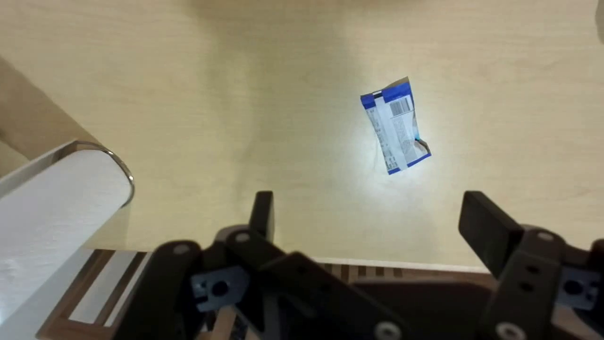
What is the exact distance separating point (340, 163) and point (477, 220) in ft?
1.426

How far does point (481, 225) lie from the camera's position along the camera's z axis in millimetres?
144

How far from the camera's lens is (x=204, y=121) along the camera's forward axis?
575 mm

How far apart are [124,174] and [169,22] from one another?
0.995ft

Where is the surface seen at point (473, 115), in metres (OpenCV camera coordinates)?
(0.249, -0.082, 0.506)

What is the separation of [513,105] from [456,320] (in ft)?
1.643

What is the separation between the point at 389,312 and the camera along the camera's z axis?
75 mm

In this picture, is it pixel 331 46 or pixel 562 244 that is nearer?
pixel 562 244

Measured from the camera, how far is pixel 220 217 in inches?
26.85

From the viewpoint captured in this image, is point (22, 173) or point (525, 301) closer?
point (525, 301)

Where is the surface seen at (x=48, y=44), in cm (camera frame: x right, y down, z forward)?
(-40.0, -19.9, 54.3)

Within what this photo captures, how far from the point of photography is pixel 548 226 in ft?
1.918

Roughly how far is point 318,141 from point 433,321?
490mm

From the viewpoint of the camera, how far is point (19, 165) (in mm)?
685

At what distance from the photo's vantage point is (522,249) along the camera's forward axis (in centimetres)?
10.5

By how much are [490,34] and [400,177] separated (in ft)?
0.792

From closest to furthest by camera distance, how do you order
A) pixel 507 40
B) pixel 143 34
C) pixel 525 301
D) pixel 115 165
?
pixel 525 301 < pixel 507 40 < pixel 143 34 < pixel 115 165

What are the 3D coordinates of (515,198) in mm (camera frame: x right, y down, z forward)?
(346, 44, 566)

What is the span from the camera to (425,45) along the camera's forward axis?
467mm

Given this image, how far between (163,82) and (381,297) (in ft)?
1.800

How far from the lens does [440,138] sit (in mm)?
532

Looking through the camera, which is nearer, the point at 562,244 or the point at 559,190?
the point at 562,244

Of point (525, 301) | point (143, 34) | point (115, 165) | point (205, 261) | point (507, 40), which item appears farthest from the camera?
point (115, 165)
